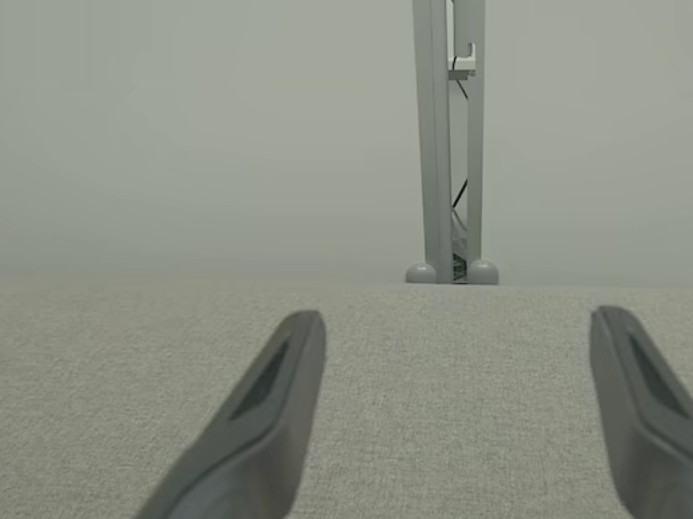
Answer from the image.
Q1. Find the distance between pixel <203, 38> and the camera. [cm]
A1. Around 74.2 centimetres.

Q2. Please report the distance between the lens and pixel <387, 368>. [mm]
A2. Around 400 millimetres.

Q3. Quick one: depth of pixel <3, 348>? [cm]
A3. Around 46.8 centimetres.

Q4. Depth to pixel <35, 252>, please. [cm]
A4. Around 90.0 centimetres.

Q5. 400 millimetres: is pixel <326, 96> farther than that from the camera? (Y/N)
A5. Y.

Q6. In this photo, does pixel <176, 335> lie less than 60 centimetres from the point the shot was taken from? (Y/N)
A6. Y.

